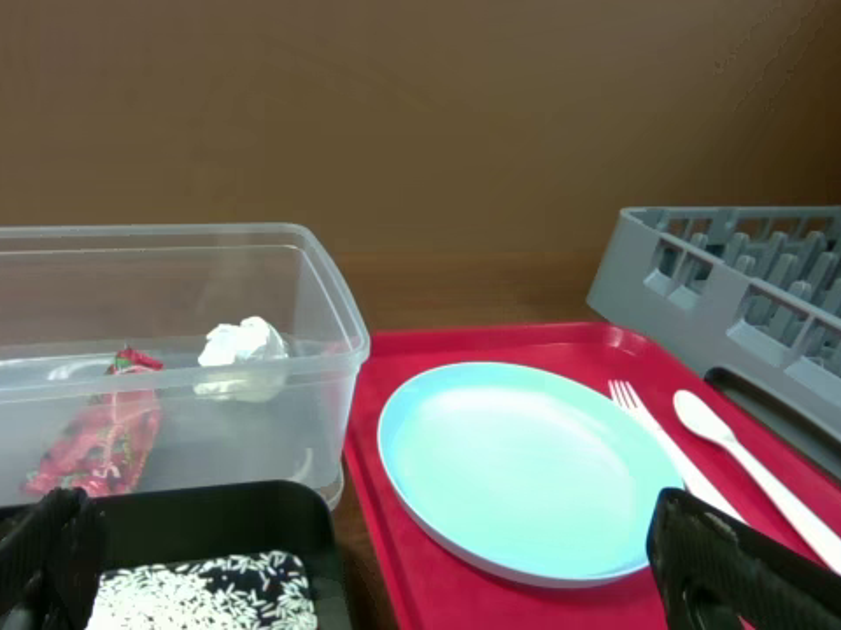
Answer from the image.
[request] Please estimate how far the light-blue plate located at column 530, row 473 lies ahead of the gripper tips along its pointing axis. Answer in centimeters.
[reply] 20.4 cm
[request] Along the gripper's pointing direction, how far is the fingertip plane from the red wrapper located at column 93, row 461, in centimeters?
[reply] 12.9 cm
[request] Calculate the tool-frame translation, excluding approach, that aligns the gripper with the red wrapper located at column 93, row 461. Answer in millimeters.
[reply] Left: 128 mm / down: 98 mm
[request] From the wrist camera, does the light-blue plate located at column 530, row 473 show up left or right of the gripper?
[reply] Right
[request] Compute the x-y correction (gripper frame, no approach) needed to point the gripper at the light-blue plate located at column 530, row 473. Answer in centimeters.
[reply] Right: 9.5 cm / down: 17.1 cm
